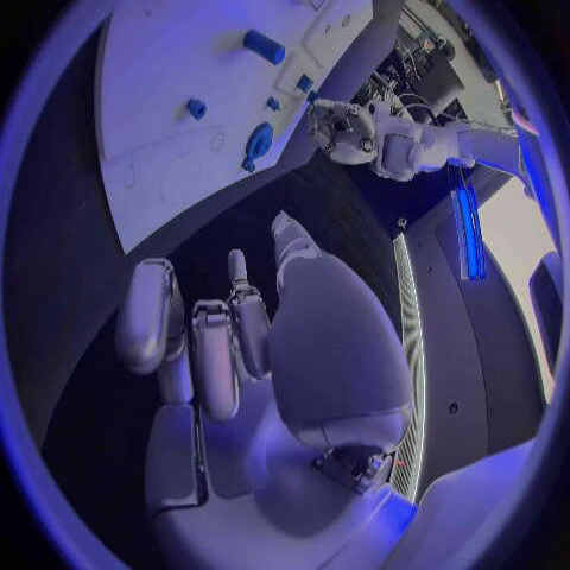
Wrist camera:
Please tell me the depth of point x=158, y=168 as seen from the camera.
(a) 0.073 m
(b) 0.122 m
(b) 0.122 m
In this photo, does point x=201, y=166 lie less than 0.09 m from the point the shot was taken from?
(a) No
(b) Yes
(a) No
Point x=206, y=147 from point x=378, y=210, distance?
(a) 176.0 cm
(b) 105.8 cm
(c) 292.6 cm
(c) 292.6 cm
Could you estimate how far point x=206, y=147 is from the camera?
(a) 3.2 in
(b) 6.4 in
(b) 6.4 in
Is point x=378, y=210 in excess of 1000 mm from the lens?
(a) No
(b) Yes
(b) Yes
